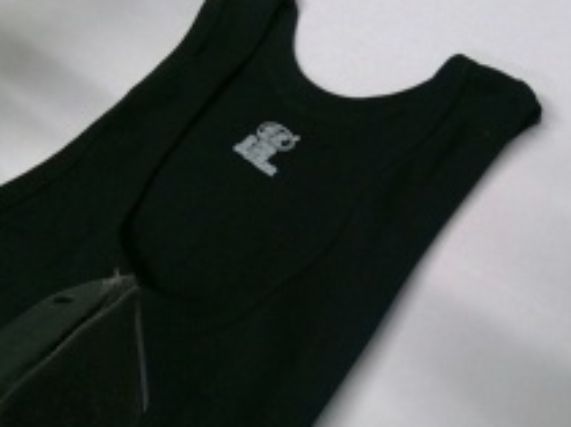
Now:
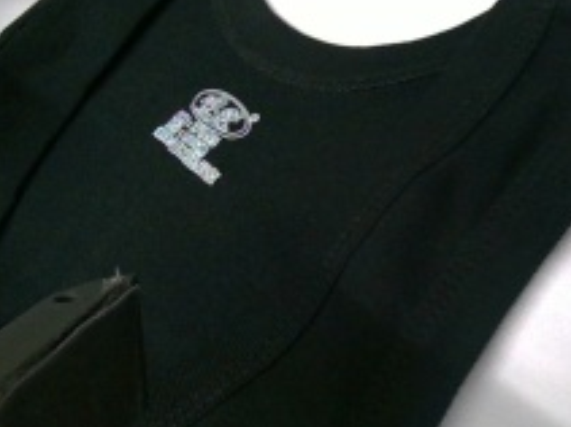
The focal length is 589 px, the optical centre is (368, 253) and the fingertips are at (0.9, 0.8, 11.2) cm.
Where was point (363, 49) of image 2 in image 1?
[360, 99]
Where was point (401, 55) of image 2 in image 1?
[383, 102]
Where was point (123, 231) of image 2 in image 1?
[215, 205]
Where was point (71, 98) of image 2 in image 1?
[178, 129]
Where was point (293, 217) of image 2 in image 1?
[319, 192]
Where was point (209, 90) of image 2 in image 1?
[268, 122]
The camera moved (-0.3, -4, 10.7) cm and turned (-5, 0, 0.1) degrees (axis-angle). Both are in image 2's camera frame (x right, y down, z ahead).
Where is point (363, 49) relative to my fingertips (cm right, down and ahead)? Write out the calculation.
Match in image 1: (360, 99)
Lens distortion: small
Corrected for the turn = (360, 99) rotated by (5, 0, -0.1) degrees = (359, 43)
Parallax in y = 43 − 49 = -6 px, too small to triangulate
Depth ≈ 15.5 cm
Right of the camera = (x − centre x) × depth / focal length = (363 − 368) × 15.5 / 589 = -0.1 cm
Down from the camera = (y − centre y) × depth / focal length = (49 − 253) × 15.5 / 589 = -5.4 cm
From the fingertips = (right, down, depth) − fingertips = (-0.1, -5.4, 15.5) − (0.9, 0.8, 11.2) = (-1.0, -6.2, 4.3) cm
Is that point where the fingertips would close? no
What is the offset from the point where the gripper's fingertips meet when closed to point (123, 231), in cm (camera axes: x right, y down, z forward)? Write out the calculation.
Match in image 1: (215, 205)
Lens distortion: small
Corrected for the turn = (215, 205) rotated by (5, 0, -0.1) degrees = (213, 153)
Parallax in x = 213 − 123 = 90 px
Pixels from centre = 213 − 368 = -155 px
Depth = (focal length × move right − pixels from centre × move ahead) / parallax = (589 × (-0.3) − (-155) × 10.7) / 90 = (-176.7 − (-1658.5)) / 90 = 1481.8 / 90 = 16.5 cm
Right of the camera = (x − centre x) × depth / focal length = (123 − 368) × 16.5 / 589 = -6.9 cm
Down from the camera = (y − centre y) × depth / focal length = (231 − 253) × 16.5 / 589 = -0.6 cm
From the fingertips = (right, down, depth) − fingertips = (-6.9, -0.6, 16.5) − (0.9, 0.8, 11.2) = (-7.8, -1.4, 5.3) cm
Is that point where the fingertips would close? no
